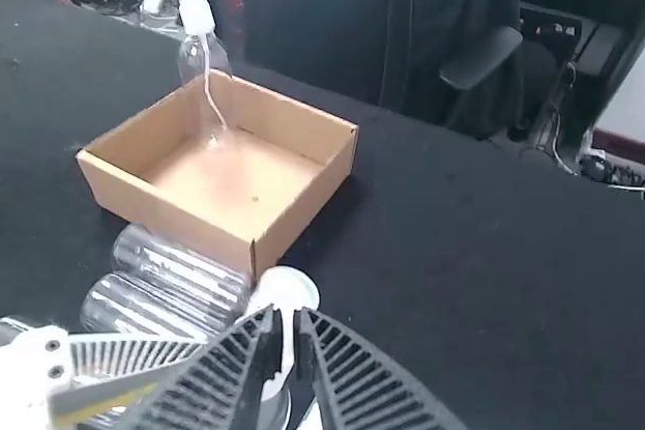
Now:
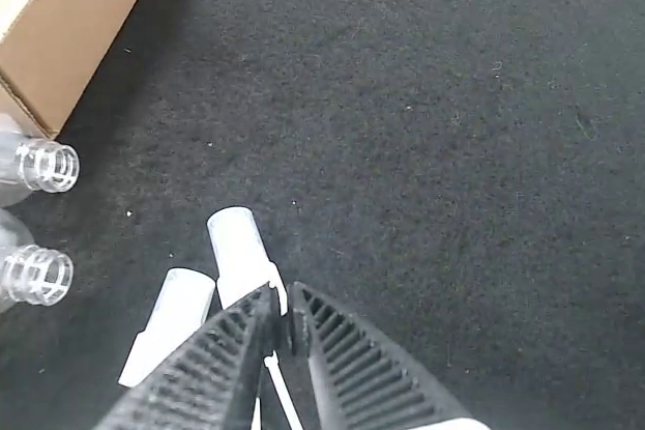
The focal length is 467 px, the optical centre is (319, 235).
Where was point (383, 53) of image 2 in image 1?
[465, 272]
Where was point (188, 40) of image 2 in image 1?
[342, 232]
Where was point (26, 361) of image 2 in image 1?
hidden
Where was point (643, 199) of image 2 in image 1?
[622, 419]
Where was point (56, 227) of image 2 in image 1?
hidden
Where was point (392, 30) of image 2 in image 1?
[474, 258]
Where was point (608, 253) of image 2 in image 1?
out of view
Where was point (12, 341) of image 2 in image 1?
hidden
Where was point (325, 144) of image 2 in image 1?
[419, 324]
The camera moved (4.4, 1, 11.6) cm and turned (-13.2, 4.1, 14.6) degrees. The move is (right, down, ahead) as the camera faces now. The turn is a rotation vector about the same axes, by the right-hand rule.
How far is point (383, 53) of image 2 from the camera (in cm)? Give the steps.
In image 1: (465, 272)
Lens distortion: small
Corrected for the turn = (465, 272) rotated by (13.2, -4.1, -14.6) degrees = (422, 131)
Shift in y = 131 - 53 = 78 px
Pixels from centre = 131 - 235 = -104 px
Depth = (focal length * move down - pixels from centre * move ahead) / shift = (467 * 1 - (-104) * 11.6) / 78 = (467 - (-1206.4)) / 78 = 1673.4 / 78 = 21.5 cm
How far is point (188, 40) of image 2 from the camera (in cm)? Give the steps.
In image 1: (342, 232)
Lens distortion: small
Corrected for the turn = (342, 232) rotated by (13.2, -4.1, -14.6) degrees = (293, 122)
Shift in x = 293 - 188 = 105 px
Pixels from centre = 293 - 319 = -26 px
Depth = (focal length * move right - pixels from centre * move ahead) / shift = (467 * 4.4 - (-26) * 11.6) / 105 = (2054.8 - (-301.6)) / 105 = 2356.4 / 105 = 22.4 cm
